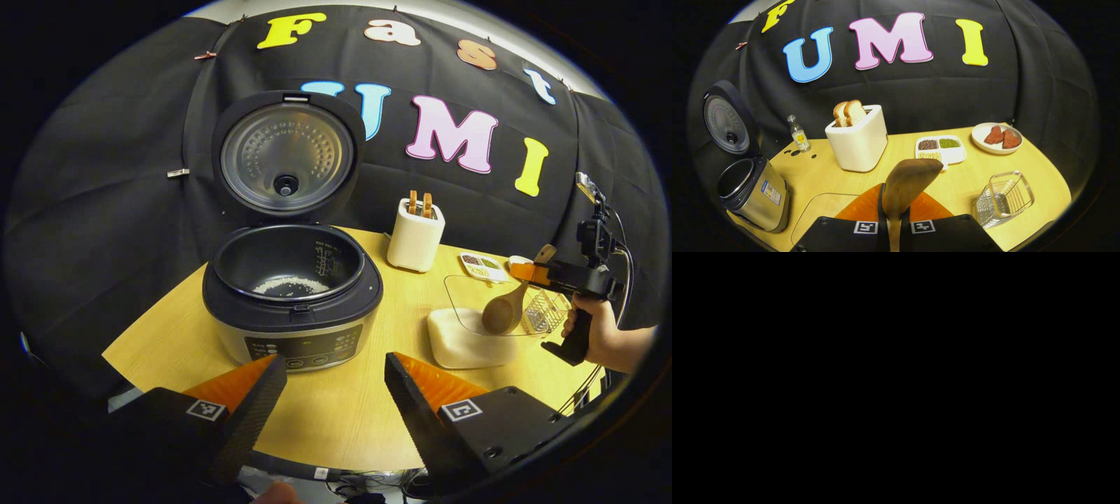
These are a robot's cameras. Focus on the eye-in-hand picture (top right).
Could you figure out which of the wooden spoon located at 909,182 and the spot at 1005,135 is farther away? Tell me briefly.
the spot at 1005,135
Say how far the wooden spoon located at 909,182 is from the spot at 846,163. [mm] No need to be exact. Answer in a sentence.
They're about 358 millimetres apart.
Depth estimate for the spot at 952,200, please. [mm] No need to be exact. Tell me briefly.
256 millimetres or so.
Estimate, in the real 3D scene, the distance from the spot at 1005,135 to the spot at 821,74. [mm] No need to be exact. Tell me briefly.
Around 861 millimetres, point to point.
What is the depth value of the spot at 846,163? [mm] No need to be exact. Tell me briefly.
Approximately 384 millimetres.
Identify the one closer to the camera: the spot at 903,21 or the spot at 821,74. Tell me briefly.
The spot at 903,21, by the look of it.
